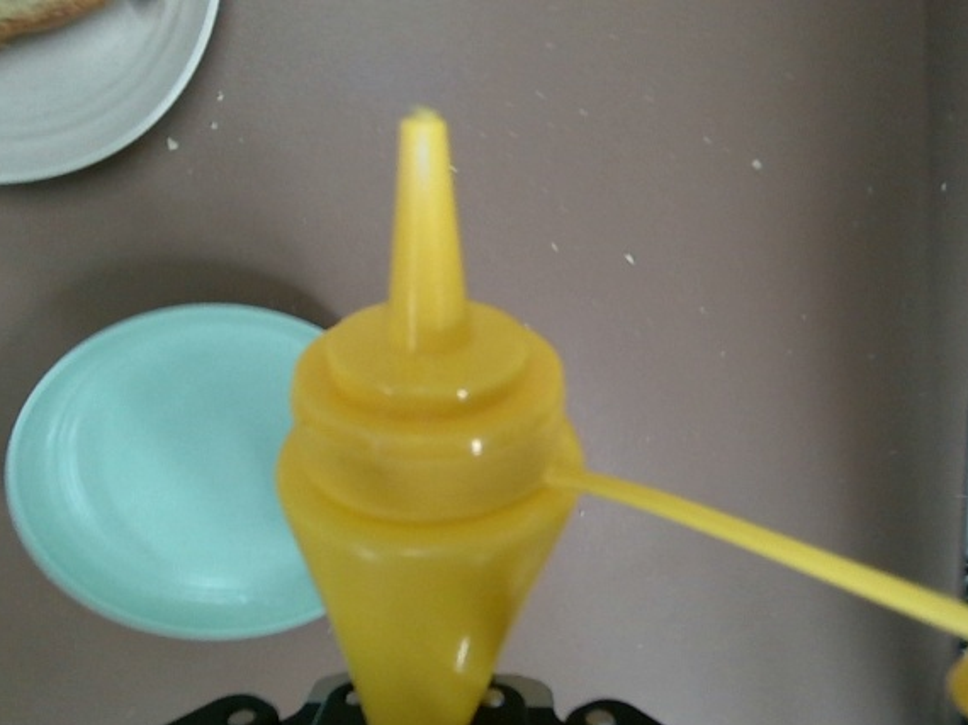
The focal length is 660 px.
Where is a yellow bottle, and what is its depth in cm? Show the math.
Position in the image: (428, 433)
Endpoints: (293, 411), (561, 526)
Span in the image = sqrt((561 - 293)^2 + (526 - 411)^2) = 292 px
Real span ≈ 6.9 cm
Distance = focal length * real span / span in the image = 660 * 6.9 / 292 = 15.6 cm
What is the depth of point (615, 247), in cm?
37.0
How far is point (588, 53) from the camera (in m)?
0.322
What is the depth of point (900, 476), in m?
0.516
